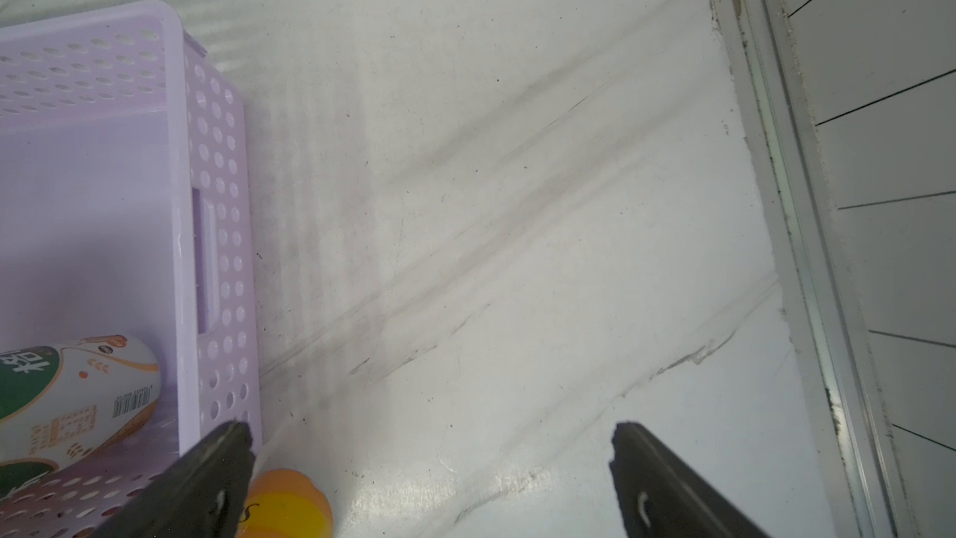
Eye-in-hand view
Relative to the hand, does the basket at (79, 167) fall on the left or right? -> Left, no doubt.
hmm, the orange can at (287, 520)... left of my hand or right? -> Easy: left.
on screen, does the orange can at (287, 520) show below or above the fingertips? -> The orange can at (287, 520) appears below the fingertips in the picture.
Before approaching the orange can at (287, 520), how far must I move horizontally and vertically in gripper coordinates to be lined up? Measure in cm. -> The gripper should go 7.9 cm left and 13.6 cm down.
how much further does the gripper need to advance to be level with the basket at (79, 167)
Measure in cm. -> That'd be 20.3 cm.
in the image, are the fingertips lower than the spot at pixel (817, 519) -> No.
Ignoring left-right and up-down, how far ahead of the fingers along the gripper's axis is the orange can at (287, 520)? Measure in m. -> Something like 0.053 m.
